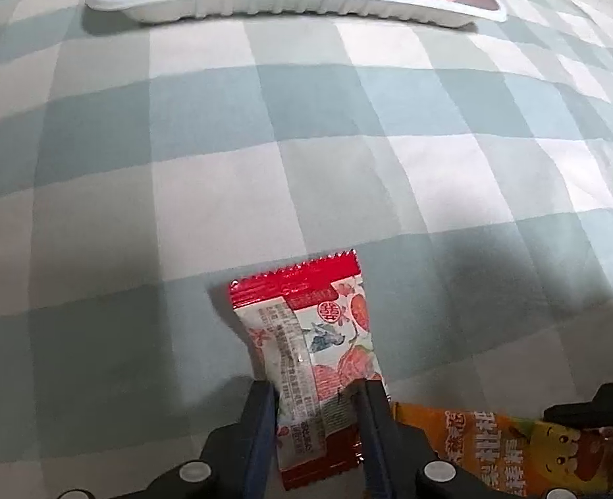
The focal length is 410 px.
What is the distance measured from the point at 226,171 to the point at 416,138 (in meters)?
0.093

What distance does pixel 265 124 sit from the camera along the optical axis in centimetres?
17.7

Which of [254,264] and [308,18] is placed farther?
[308,18]

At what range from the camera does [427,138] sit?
192 millimetres

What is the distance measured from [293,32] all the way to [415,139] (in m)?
0.095

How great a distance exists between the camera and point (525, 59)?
0.856 ft

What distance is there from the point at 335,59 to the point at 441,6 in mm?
89

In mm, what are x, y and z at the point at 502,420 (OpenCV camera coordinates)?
(70, 59, 123)

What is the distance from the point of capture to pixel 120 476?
0.106m

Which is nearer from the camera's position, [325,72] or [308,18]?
[325,72]

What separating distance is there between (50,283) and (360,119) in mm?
152

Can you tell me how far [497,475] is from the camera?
11.3cm

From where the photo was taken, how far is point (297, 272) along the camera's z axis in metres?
0.134

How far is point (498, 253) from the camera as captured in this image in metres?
0.169

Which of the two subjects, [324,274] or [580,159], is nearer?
[324,274]

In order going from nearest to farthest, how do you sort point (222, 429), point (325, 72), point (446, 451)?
point (222, 429), point (446, 451), point (325, 72)

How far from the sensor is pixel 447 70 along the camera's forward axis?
224mm

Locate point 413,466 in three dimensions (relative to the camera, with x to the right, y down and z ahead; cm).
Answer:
(2.3, 4.7, 7.7)

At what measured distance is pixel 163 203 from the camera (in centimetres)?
15.1

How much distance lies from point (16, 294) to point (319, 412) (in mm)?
119

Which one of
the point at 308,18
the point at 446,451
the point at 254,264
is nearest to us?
the point at 446,451

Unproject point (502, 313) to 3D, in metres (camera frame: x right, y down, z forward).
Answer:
(0.082, 0.025, 0.156)

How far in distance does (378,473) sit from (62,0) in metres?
0.318
